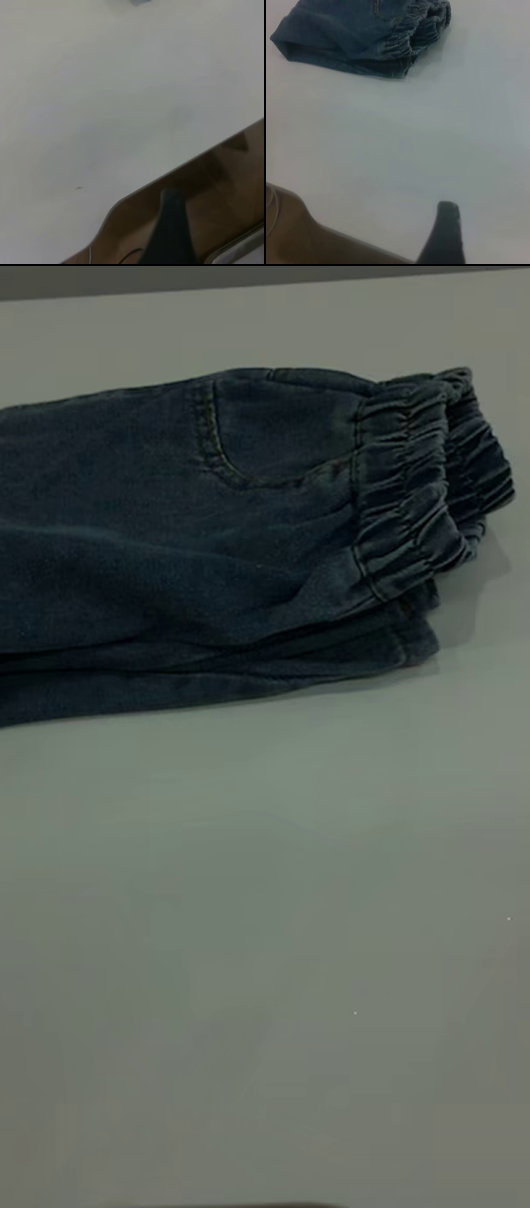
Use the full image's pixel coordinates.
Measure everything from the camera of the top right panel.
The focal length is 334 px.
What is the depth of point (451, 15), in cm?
64.1
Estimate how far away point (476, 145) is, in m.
0.479
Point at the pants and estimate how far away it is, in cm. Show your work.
Pixel: (357, 33)
Edge pixels: (270, 39), (438, 39)
Size in pixels = 438 − 270 = 168 px
True size ≈ 28.0 cm
Distance = focal length × true size / size in pixels = 334 × 28.0 / 168 = 55.7 cm
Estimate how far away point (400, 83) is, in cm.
54.6
